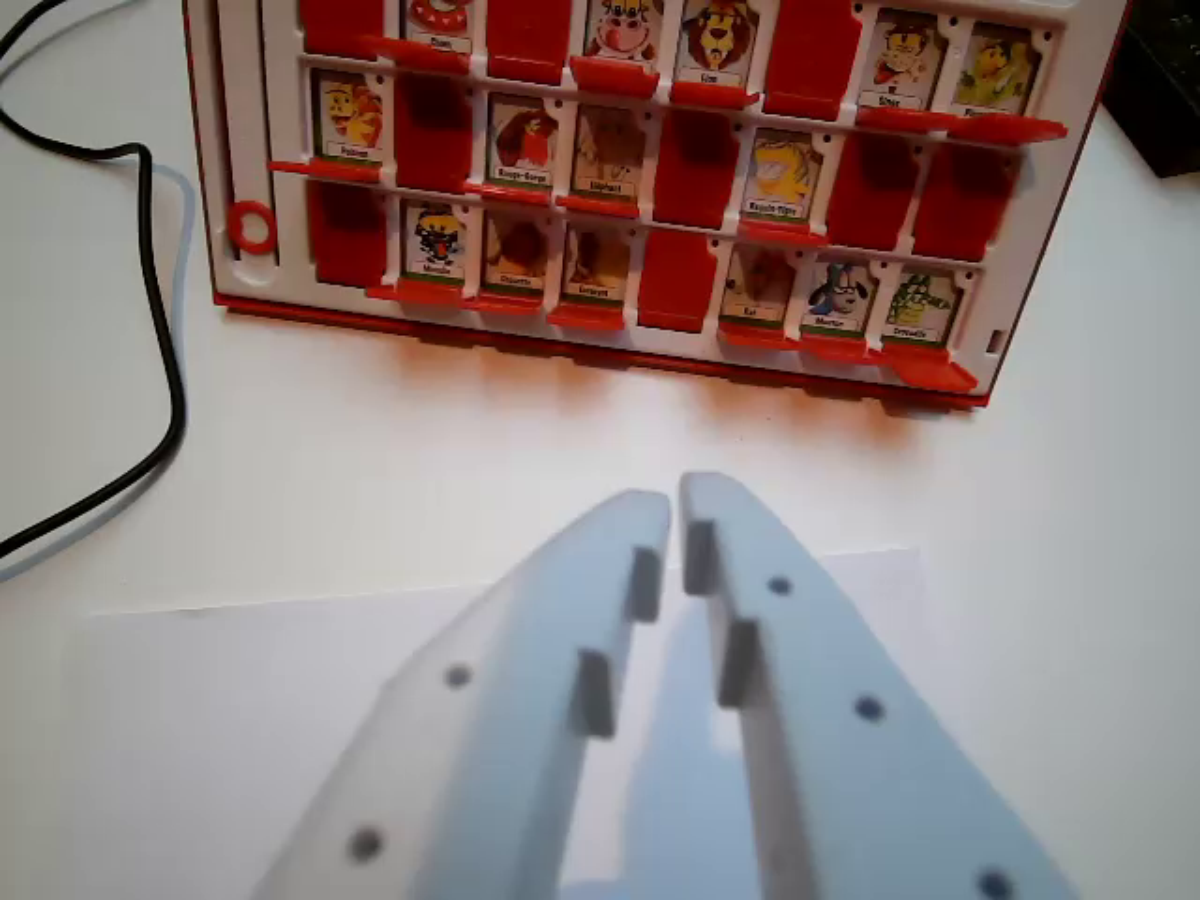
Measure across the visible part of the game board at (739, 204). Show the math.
True size: about 30.8 cm
Edges: (205, 204), (1062, 204)
Size in the image = 1062 - 205 = 857 px
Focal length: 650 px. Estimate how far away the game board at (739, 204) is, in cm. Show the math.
Distance = focal length * true size / size in the image = 650 * 30.8 / 857 = 23.4 cm
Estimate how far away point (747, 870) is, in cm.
18.9
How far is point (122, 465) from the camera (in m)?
0.243
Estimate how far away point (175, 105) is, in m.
0.316
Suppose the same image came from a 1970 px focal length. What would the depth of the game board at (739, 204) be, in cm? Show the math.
Distance = focal length * true size / size in the image = 1970 * 30.8 / 857 = 70.8 cm
